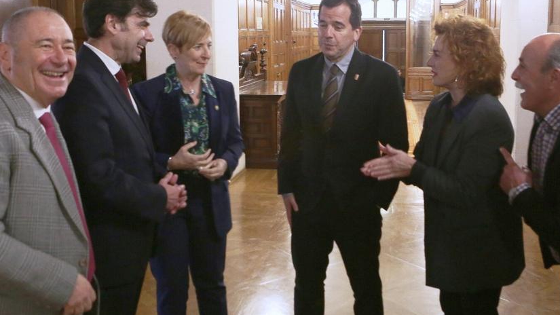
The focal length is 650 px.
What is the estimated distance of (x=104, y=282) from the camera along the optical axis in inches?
90.8

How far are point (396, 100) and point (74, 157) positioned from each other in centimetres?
140

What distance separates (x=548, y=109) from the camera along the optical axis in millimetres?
2069

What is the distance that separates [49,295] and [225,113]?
4.47ft

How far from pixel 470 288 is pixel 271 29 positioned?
33.3ft

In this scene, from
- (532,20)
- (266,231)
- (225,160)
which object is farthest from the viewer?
(532,20)

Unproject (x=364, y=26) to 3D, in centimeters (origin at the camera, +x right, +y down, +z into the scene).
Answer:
(251, -388, 1925)

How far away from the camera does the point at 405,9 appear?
18.5 m

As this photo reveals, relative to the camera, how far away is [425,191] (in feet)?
8.04

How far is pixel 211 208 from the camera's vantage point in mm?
2820

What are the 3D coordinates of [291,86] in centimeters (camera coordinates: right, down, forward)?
(5, -33, 302)

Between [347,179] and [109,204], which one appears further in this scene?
[347,179]

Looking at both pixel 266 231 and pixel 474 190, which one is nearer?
pixel 474 190

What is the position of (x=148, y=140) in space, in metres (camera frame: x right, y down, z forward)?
(-0.49, -0.06, 2.44)

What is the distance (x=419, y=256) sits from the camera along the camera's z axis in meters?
4.93

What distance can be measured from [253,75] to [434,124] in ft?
26.1

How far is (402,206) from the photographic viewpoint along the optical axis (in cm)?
652

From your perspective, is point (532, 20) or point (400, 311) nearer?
point (400, 311)

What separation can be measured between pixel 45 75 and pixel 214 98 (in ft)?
3.73

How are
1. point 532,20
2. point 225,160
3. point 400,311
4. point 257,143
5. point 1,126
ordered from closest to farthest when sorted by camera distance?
point 1,126
point 225,160
point 400,311
point 532,20
point 257,143

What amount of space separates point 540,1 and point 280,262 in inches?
173

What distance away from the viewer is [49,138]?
6.09ft

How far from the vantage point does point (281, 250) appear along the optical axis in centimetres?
511
